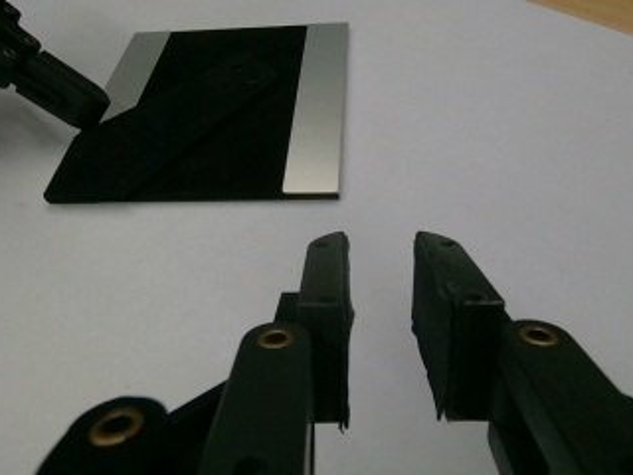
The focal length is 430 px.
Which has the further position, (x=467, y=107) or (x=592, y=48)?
(x=592, y=48)

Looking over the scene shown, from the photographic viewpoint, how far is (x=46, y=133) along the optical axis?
271mm

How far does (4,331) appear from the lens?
198 mm

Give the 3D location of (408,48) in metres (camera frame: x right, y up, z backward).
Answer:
(0.063, 0.128, -0.287)

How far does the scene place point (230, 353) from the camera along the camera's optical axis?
0.181 meters

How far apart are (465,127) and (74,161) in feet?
0.733

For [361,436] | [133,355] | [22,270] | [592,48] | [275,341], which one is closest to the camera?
[275,341]

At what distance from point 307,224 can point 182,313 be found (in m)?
0.071

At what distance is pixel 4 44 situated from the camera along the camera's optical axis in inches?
9.26

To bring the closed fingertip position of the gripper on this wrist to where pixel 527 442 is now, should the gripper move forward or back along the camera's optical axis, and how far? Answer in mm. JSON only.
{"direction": "back", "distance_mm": 48}

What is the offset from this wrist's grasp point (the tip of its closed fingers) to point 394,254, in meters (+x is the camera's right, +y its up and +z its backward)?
(0.021, -0.001, -0.088)

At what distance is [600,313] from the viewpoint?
0.571 feet

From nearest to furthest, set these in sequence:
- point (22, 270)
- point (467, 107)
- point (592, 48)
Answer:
1. point (22, 270)
2. point (467, 107)
3. point (592, 48)

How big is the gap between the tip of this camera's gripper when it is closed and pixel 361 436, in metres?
0.082

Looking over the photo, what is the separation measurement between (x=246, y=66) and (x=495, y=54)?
0.165 metres

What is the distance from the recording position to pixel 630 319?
17.2 centimetres

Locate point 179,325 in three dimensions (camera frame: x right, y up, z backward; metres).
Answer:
(-0.059, -0.038, -0.191)

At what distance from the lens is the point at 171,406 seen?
17.2 cm

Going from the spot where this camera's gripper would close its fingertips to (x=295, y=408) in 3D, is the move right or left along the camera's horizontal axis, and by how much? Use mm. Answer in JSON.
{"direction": "left", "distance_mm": 19}

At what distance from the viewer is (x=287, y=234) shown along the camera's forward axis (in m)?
0.212

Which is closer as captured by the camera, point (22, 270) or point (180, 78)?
point (22, 270)

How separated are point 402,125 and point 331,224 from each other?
0.261ft

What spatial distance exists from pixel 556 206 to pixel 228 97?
0.651 ft

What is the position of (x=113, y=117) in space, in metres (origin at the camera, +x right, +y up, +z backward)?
(-0.123, 0.073, -0.269)

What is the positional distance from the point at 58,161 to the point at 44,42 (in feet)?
0.438

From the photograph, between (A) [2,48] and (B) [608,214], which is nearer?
(B) [608,214]

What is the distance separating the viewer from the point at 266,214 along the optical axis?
0.720 feet
